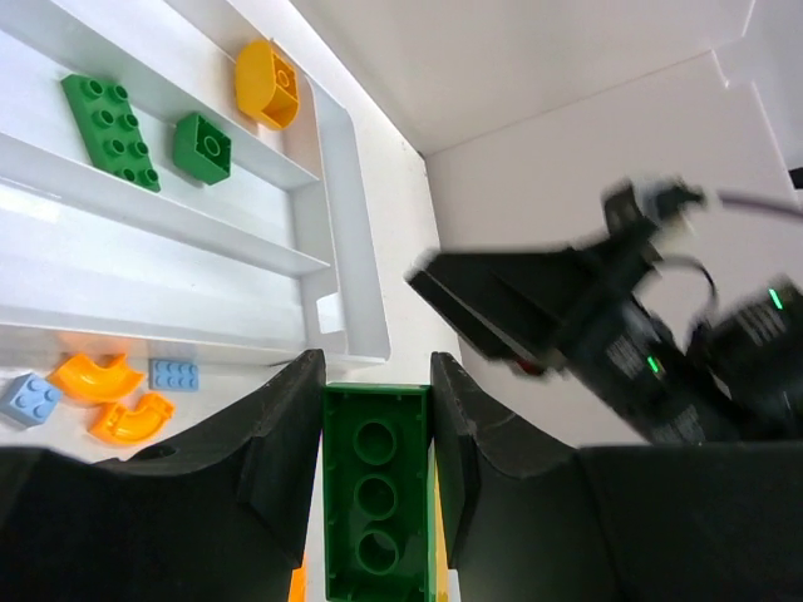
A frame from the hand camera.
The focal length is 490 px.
Planning a pinch grasp: is the orange brick near (267, 84) narrower than the 3.3 centimetres finger gap? No
Which one is closer to the lens, the long green brick near (375, 492) or the orange brick near (267, 84), in this image? The long green brick is nearer.
